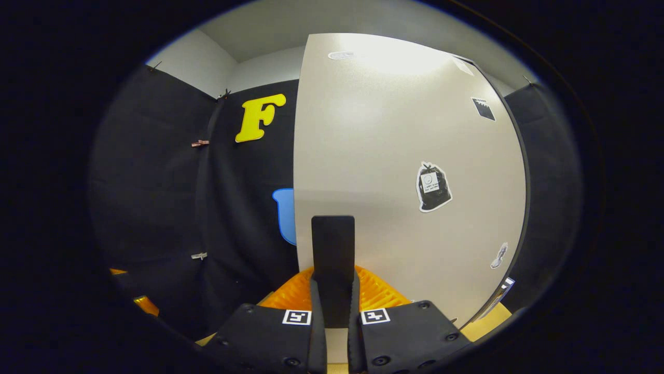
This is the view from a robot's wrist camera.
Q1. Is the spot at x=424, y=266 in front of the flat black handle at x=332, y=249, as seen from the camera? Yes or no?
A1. No

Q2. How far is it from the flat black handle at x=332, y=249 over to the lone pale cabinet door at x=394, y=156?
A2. Approx. 11.5 centimetres

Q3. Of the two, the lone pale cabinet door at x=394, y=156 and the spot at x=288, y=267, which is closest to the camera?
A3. The lone pale cabinet door at x=394, y=156

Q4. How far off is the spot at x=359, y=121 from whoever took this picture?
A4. Approx. 15.7 centimetres

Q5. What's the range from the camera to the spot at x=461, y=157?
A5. Approx. 15.0 centimetres

